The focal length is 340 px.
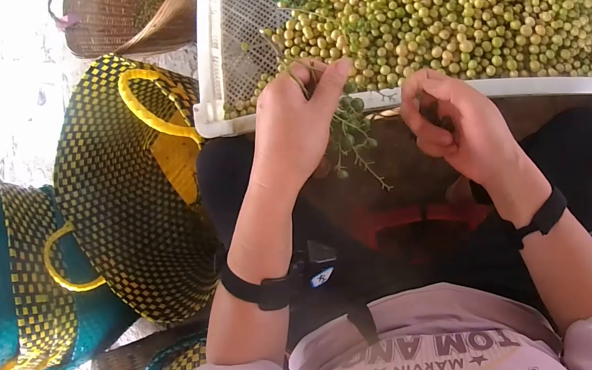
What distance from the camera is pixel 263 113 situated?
280 millimetres

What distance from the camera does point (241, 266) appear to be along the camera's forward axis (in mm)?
296

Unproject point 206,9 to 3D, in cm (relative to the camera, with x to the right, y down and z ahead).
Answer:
(-18.0, -32.0, 56.0)

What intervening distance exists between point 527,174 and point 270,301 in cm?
26.4

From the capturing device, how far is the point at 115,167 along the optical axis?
42.95 inches

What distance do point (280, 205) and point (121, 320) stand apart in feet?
3.20

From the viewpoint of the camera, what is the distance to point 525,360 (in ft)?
0.59

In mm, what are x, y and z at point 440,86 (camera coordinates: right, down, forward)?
(118, -85, 261)

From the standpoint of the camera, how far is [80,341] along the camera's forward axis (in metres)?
0.80

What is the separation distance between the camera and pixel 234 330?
0.31 m

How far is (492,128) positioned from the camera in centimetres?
24.8

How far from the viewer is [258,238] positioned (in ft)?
0.94

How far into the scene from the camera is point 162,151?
1209 mm

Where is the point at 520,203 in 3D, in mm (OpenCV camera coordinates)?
(201, 15, 261)
